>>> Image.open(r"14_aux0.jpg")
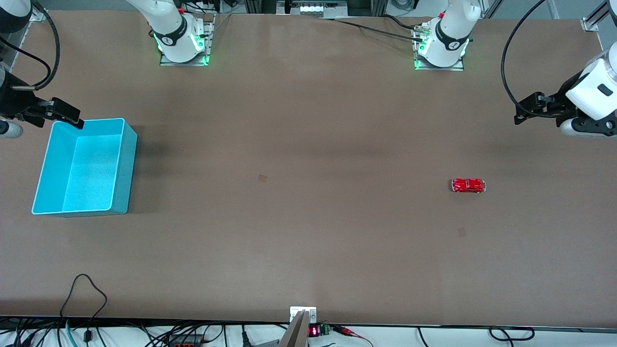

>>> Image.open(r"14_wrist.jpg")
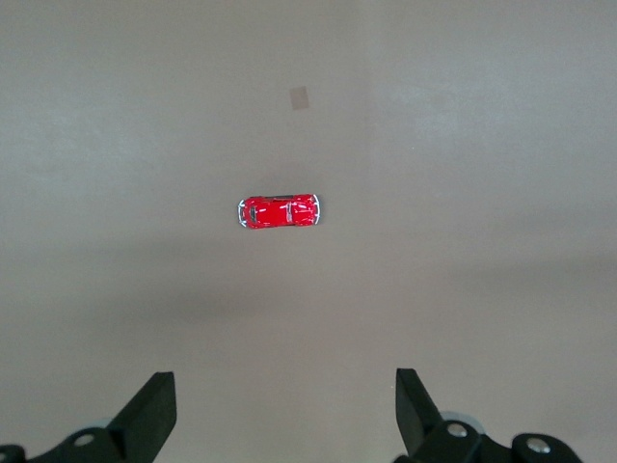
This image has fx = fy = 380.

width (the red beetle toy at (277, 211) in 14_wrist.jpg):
4.1 centimeters.
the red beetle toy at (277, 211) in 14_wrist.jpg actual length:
11.9 centimeters.
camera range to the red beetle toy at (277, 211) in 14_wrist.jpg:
52.6 centimeters.
